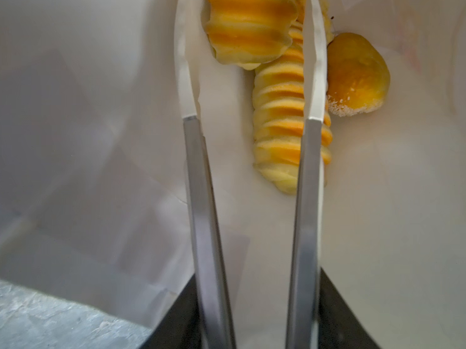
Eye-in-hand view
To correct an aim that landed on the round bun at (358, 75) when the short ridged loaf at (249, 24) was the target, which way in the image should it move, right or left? Left.
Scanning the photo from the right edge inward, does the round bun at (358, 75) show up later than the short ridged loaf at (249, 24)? No.
